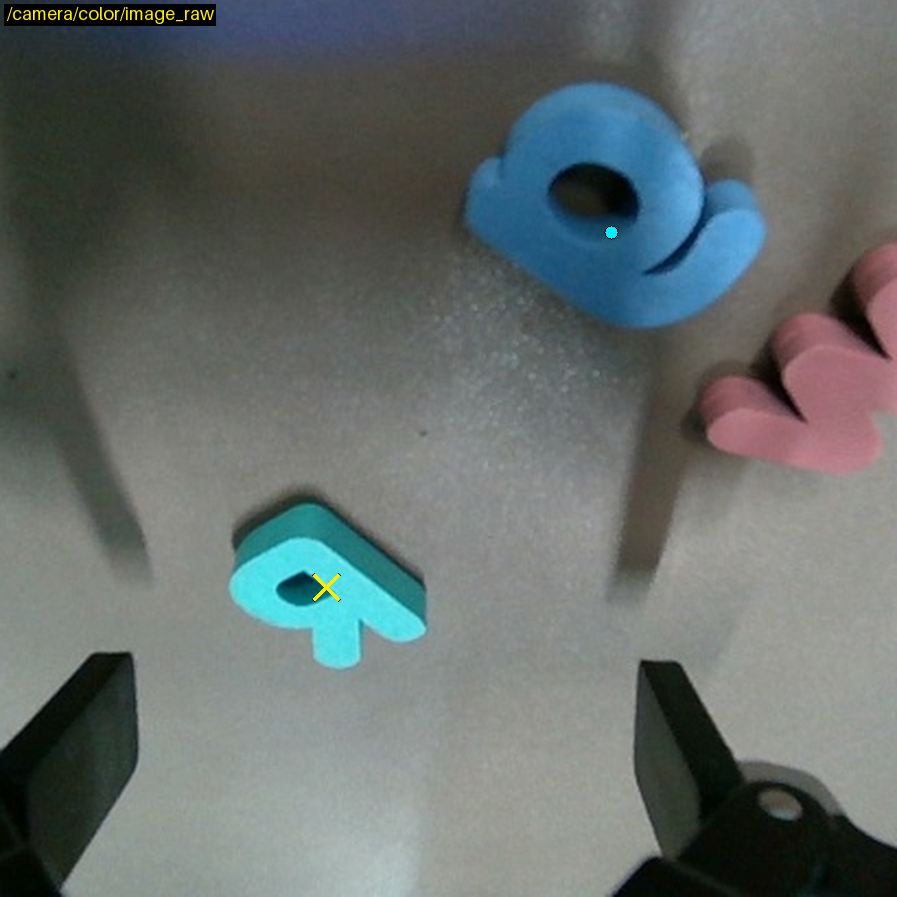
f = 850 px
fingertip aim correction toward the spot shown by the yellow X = 10 mm to the left; 26 mm up
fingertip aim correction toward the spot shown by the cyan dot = 31 mm to the right; 85 mm up
